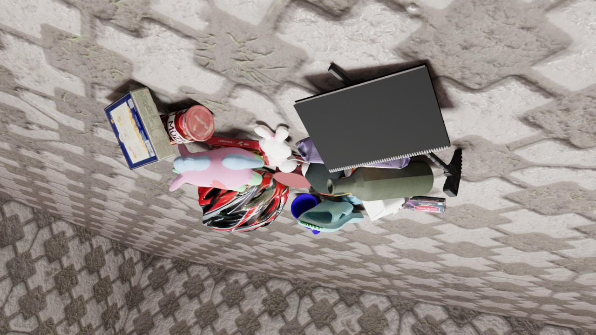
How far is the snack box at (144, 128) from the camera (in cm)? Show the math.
Edges: (126, 93), (155, 162)
Real size ≈ 15.3 cm
Size in pixels = √((155 - 126)² + (162 - 93)²) = 75 px
Focal length ≈ 430 px
Depth = focal length × real size / size in pixels = 430 × 15.3 / 75 = 87.7 cm
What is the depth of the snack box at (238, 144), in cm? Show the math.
Edges: (205, 141), (268, 160)
Real size ≈ 15.3 cm
Size in pixels = √((268 - 205)² + (160 - 141)²) = 66 px
Depth = focal length × real size / size in pixels = 430 × 15.3 / 66 = 99.7 cm
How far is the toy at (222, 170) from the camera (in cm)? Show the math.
Edges: (173, 171), (261, 177)
Real size ≈ 19.8 cm
Size in pixels = √((261 - 173)² + (177 - 171)²) = 88 px
Depth = focal length × real size / size in pixels = 430 × 19.8 / 88 = 96.8 cm
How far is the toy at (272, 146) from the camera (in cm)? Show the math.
Edges: (278, 126), (278, 167)
Real size ≈ 8.5 cm
Size in pixels = 167 - 126 = 41 px
Depth = focal length × real size / size in pixels = 430 × 8.5 / 41 = 89.1 cm
